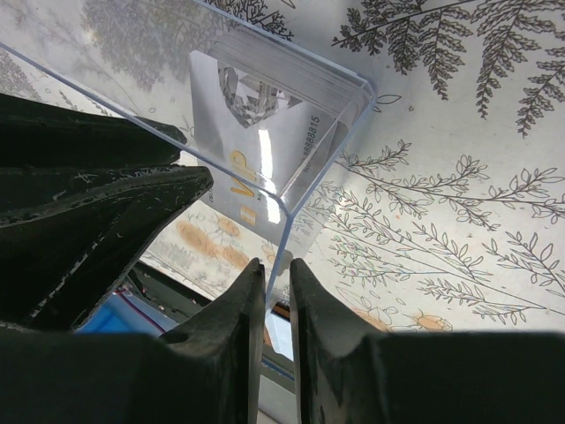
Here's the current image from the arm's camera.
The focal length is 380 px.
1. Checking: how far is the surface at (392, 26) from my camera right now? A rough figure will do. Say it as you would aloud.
one hundred thirteen millimetres
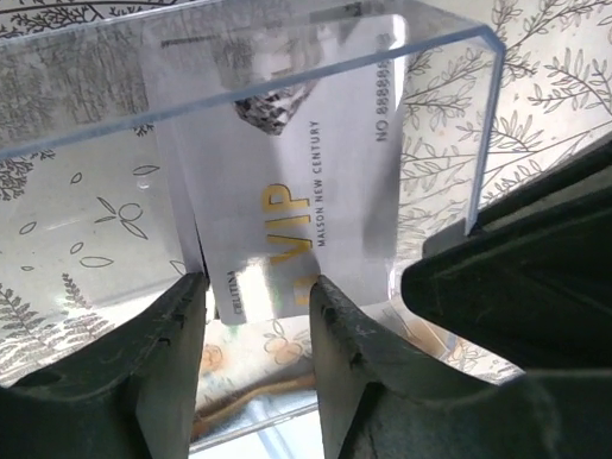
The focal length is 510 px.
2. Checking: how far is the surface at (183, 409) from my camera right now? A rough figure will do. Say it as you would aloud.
one hundred two millimetres
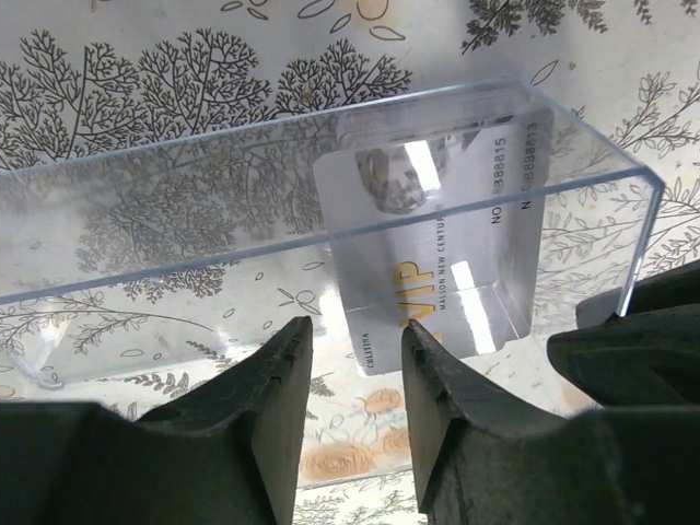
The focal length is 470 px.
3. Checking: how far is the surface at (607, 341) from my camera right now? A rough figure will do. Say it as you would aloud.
one hundred three millimetres
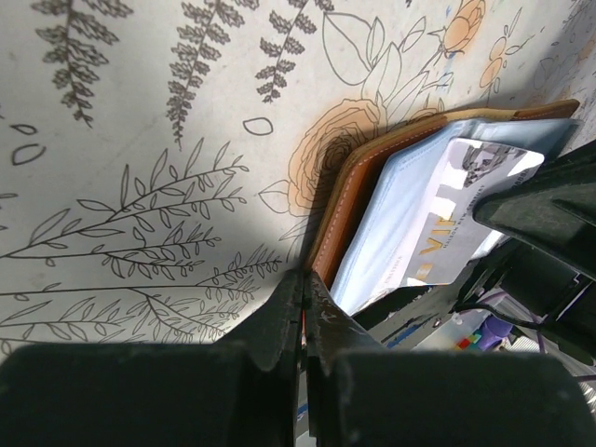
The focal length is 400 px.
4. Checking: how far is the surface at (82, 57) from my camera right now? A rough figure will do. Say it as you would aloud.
sixty-two millimetres
